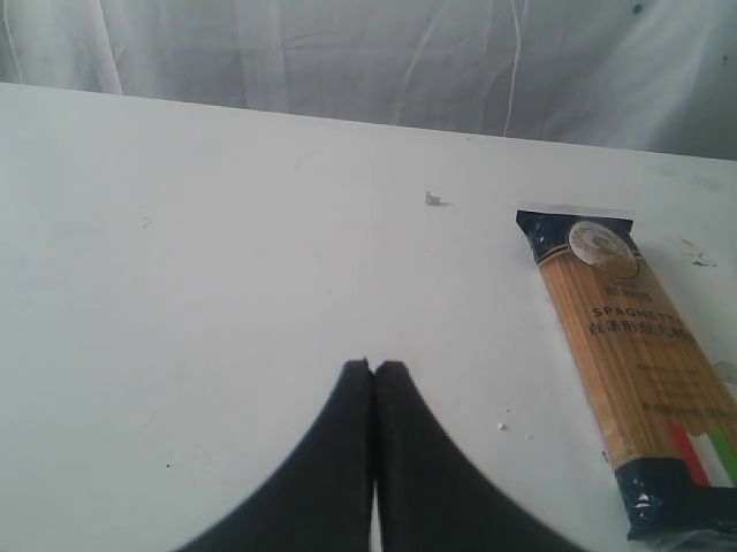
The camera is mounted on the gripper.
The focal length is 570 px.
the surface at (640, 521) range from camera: 11 in
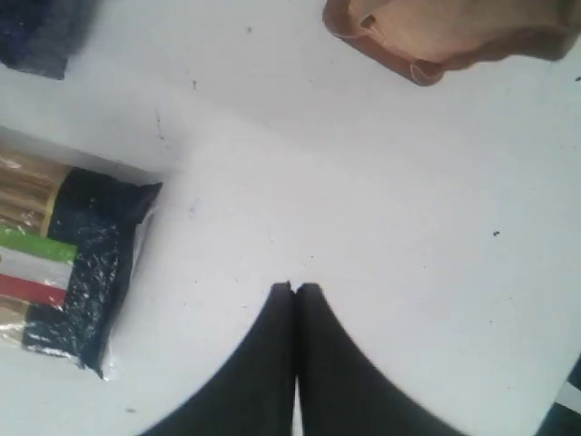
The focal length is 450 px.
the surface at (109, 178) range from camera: 8 in
